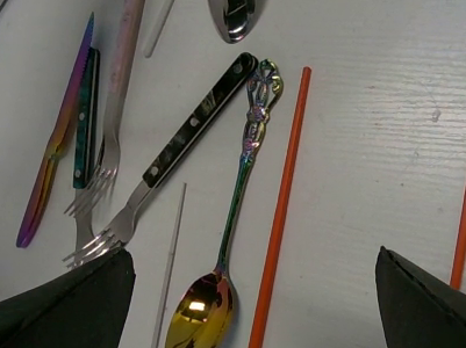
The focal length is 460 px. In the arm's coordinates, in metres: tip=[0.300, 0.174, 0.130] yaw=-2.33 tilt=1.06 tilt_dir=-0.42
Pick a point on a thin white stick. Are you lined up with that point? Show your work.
Thin white stick: at (173, 243)
Where the gripper would land if it went straight down: (372, 254)
Offset right in the picture ≈ -0.145 m
Offset up in the picture ≈ 0.006 m
Picture right, in the arm's axes = (cos(yaw), sin(yaw)) = (cos(-2.33), sin(-2.33)) = (-0.688, -0.725)
Picture up, in the arm's axes = (-sin(yaw), cos(yaw)) = (0.725, -0.688)
Move = offset right × picture right + offset up × picture up = -0.145 × (-0.688, -0.725) + 0.006 × (0.725, -0.688) = (0.104, 0.101) m
New position = tip + move = (0.300, 0.174) + (0.104, 0.101) = (0.404, 0.275) m
Distance to move = √(0.104² + 0.101²) = 0.145 m
Lined up (within 0.02 m)? 0.145 ≥ 0.02, so no
